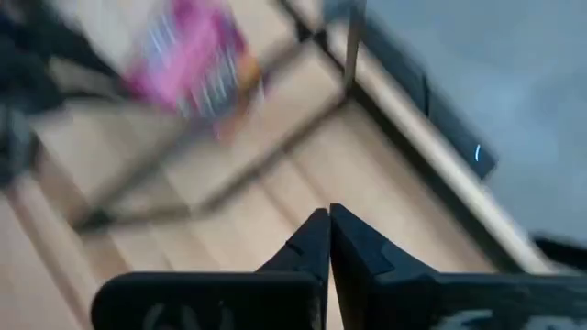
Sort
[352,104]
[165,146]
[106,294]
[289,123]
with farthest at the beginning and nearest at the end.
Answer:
[165,146] → [352,104] → [289,123] → [106,294]

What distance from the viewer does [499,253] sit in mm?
286

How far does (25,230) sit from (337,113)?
15.87 inches

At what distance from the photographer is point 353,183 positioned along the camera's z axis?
0.318m

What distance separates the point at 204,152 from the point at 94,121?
0.583 feet

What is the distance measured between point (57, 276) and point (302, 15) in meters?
0.412

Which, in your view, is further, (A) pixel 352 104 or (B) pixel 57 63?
(A) pixel 352 104

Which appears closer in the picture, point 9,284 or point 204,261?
point 204,261

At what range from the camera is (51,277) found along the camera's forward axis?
1.155ft

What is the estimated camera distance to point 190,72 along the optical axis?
17.8 cm

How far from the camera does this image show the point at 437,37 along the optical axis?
39.15 inches

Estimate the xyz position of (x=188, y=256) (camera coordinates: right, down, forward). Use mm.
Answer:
(-125, 102, 334)

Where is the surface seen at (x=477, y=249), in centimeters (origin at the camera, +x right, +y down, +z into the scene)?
(17.9, 8.5, 29.7)

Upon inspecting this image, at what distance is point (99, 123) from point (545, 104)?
118.8 centimetres

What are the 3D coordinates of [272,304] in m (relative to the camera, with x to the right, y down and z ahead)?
(-0.003, 0.017, 0.036)

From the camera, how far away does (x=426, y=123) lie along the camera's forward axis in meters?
0.307

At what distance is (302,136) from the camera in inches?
12.97

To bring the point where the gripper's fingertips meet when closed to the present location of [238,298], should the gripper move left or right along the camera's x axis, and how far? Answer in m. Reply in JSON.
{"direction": "left", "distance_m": 0.018}

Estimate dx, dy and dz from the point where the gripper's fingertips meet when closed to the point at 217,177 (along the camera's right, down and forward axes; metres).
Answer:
(-0.090, -0.007, 0.181)

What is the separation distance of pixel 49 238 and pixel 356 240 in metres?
0.429

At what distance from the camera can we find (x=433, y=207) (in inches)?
12.05

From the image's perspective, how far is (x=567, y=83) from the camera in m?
0.940

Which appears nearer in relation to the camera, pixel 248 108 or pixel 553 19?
pixel 248 108

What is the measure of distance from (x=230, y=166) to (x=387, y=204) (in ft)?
0.543

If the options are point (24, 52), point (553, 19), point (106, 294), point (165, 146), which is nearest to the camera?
point (106, 294)

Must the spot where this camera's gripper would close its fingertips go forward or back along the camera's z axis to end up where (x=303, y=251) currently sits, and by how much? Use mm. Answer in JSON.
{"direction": "back", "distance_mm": 40}

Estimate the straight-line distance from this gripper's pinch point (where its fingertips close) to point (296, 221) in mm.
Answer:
218
